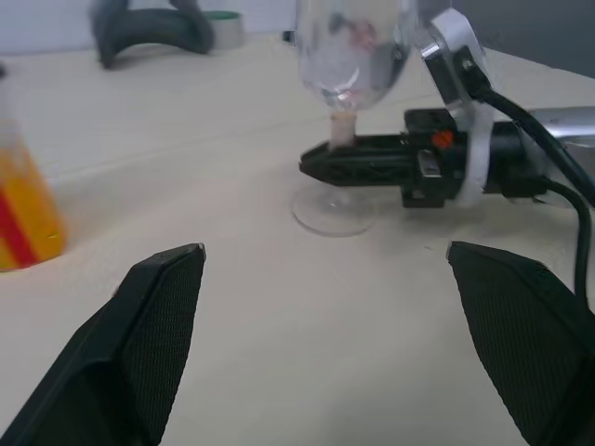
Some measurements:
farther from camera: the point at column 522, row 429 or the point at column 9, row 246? the point at column 9, row 246
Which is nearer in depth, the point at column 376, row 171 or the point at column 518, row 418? the point at column 518, row 418
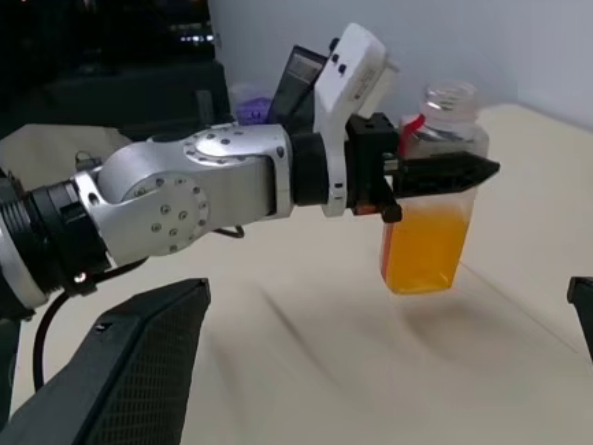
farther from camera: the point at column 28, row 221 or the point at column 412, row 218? the point at column 412, row 218
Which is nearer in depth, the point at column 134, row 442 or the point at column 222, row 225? the point at column 134, row 442
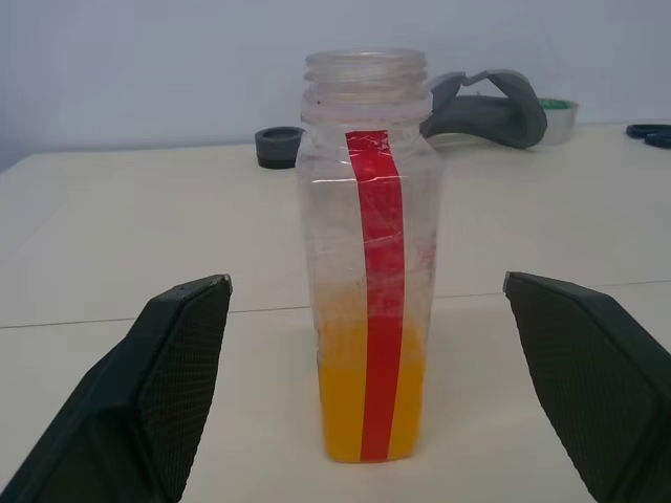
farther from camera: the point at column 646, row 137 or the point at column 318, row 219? the point at column 646, row 137
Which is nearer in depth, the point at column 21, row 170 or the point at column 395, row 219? the point at column 395, row 219
